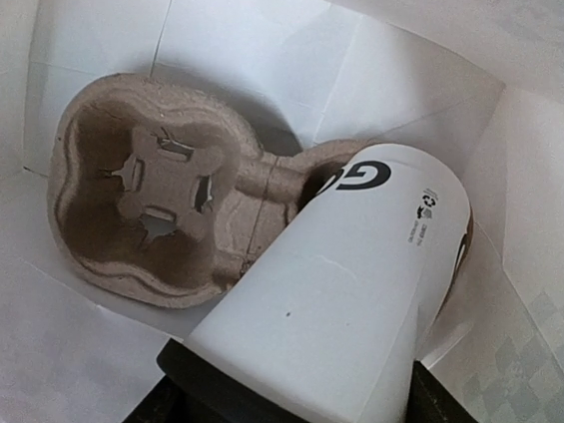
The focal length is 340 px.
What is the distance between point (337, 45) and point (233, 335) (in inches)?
5.52

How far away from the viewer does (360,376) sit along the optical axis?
76mm

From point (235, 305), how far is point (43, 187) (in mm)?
173

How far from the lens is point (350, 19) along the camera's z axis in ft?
0.480

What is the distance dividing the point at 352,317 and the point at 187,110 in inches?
4.15

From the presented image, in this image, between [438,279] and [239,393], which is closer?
[239,393]

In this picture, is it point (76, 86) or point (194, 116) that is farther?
point (76, 86)

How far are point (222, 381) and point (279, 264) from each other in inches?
1.54

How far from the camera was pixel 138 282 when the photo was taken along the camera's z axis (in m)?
0.155

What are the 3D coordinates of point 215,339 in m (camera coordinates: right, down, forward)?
(-0.018, 0.033, 0.083)

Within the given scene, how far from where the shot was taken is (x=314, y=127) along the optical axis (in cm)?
17.4

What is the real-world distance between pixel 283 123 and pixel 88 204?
11.2 centimetres

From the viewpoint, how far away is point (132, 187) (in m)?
0.180

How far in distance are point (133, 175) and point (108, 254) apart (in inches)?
1.88

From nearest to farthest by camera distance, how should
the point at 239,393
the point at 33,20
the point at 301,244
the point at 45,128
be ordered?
the point at 239,393 < the point at 301,244 < the point at 33,20 < the point at 45,128

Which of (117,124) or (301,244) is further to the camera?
(117,124)

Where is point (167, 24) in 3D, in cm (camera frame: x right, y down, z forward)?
(-5.9, -9.4, 14.7)

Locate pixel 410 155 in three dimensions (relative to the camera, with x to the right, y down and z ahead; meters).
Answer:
(0.055, -0.024, 0.138)

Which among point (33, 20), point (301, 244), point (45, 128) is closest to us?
point (301, 244)

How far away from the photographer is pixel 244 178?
0.484ft

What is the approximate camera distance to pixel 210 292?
158mm

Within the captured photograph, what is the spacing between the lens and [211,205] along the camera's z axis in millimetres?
177

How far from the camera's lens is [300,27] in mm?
149
